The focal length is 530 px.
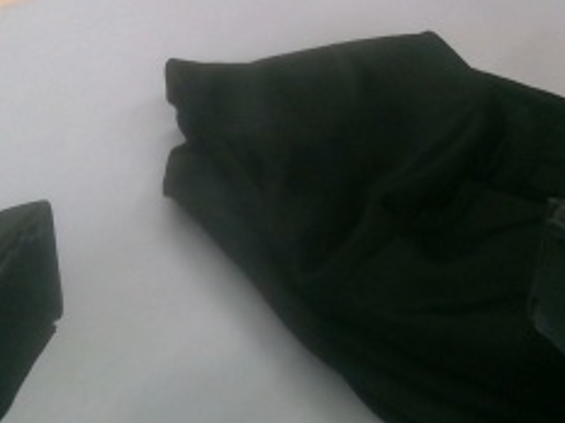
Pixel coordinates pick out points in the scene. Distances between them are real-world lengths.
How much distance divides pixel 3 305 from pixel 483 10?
36.9 centimetres

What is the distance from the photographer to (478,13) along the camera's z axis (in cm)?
36.0

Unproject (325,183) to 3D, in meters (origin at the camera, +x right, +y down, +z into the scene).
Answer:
(0.016, -0.011, 0.206)

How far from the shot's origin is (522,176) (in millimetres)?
225

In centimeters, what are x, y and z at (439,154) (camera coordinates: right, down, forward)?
(6.3, -2.3, 21.9)

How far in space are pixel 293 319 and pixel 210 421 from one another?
0.04 m

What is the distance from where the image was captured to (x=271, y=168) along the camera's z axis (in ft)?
0.67

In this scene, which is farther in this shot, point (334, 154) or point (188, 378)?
point (334, 154)

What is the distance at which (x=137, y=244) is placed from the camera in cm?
20.4

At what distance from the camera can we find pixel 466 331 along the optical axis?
0.540 feet

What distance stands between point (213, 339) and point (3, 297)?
0.11 metres

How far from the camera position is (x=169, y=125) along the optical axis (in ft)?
0.83

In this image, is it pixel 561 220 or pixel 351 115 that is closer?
pixel 561 220

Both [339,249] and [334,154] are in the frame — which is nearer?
[339,249]

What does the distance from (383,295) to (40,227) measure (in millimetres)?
117

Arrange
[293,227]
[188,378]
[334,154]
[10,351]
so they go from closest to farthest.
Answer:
[10,351] → [188,378] → [293,227] → [334,154]

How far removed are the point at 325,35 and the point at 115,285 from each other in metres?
0.21

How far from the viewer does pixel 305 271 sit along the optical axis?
18.5cm

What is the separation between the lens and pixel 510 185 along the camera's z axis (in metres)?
0.23

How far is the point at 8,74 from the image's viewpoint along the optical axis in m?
0.27

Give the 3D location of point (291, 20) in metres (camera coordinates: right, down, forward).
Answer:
(0.005, -0.121, 0.331)

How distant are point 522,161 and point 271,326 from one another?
127 millimetres

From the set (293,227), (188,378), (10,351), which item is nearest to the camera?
(10,351)
